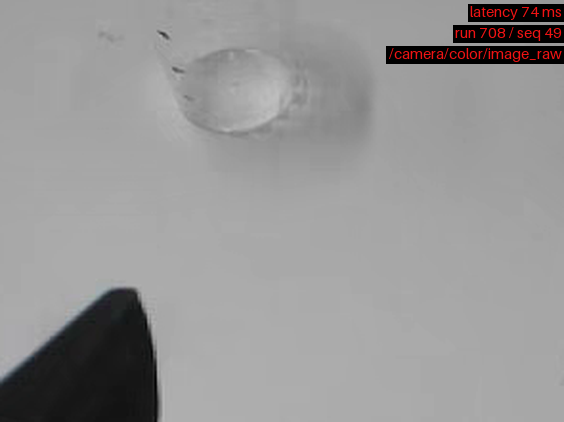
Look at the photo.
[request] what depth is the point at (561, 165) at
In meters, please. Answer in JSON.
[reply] {"answer_m": 0.386}
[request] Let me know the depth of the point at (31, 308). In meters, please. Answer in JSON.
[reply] {"answer_m": 0.366}
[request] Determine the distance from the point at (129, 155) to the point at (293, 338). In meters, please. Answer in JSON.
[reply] {"answer_m": 0.113}
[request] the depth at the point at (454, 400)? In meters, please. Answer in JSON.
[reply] {"answer_m": 0.330}
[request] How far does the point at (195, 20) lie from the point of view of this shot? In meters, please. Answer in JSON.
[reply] {"answer_m": 0.345}
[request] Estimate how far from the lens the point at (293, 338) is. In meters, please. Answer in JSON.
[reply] {"answer_m": 0.349}
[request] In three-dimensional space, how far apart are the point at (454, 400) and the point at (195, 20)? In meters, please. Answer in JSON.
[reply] {"answer_m": 0.165}
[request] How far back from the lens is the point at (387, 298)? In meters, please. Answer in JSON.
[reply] {"answer_m": 0.355}
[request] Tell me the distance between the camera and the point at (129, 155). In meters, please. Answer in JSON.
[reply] {"answer_m": 0.405}
